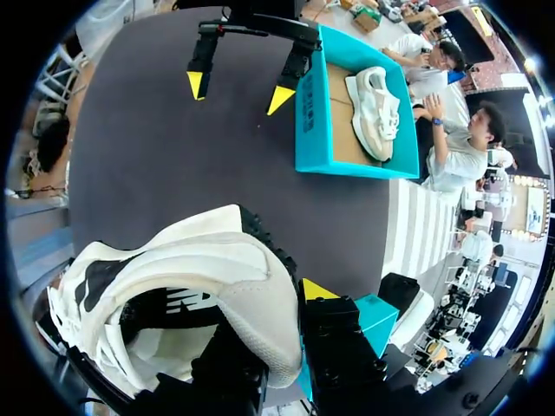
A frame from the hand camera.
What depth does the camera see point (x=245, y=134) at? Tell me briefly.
Point (x=245, y=134) sits 36.6cm from the camera.

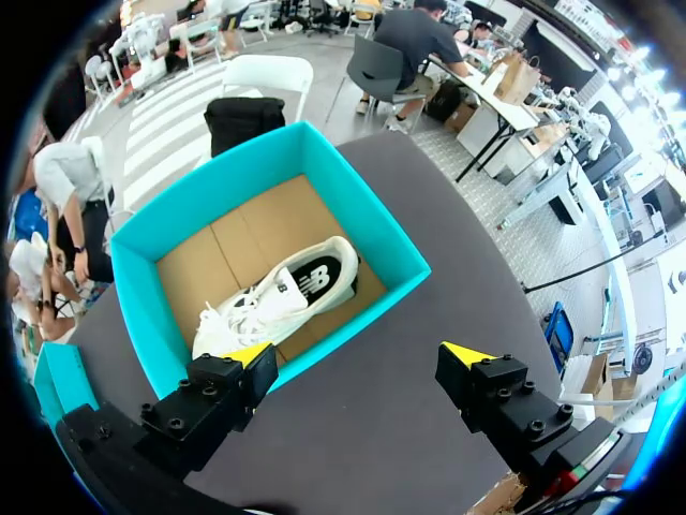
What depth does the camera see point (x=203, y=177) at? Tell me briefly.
Point (x=203, y=177) sits 25.6cm from the camera.

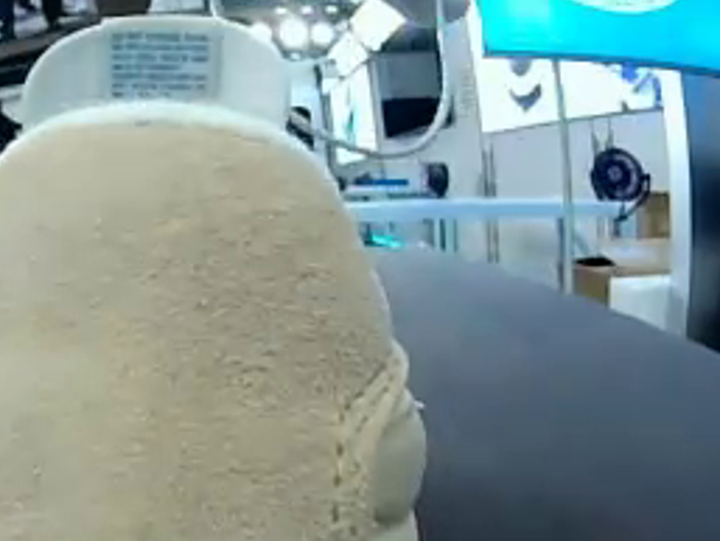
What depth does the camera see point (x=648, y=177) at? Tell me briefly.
Point (x=648, y=177) sits 284.1cm from the camera.

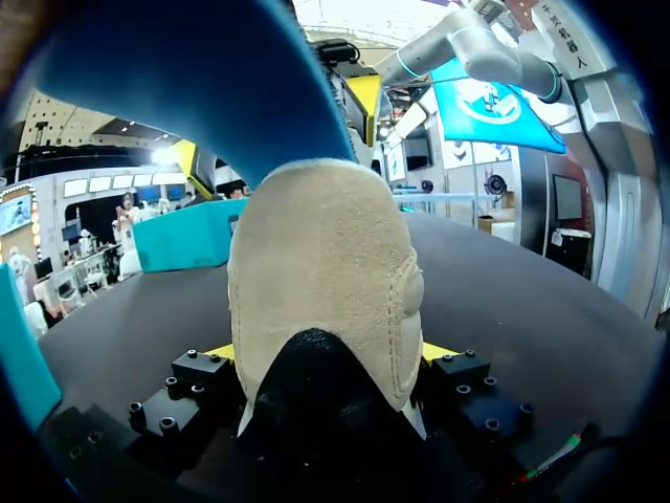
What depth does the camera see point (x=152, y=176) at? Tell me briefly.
Point (x=152, y=176) sits 428.1cm from the camera.

